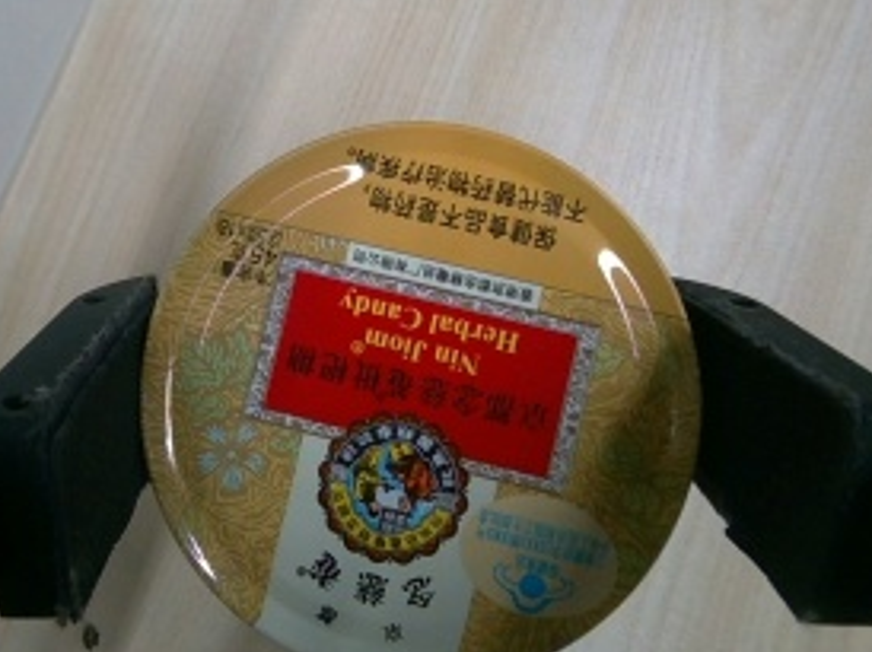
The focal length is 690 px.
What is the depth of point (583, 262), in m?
0.082
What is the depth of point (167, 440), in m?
0.082
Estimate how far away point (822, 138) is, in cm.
17.6
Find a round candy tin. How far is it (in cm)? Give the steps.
Position in the image: (418, 411)
Opposite edges: (144, 389), (695, 389)
Size in the image = 695 - 144 = 551 px
Physical size ≈ 6.5 cm
Depth = focal length * physical size / size in the image = 690 * 6.5 / 551 = 8.1 cm
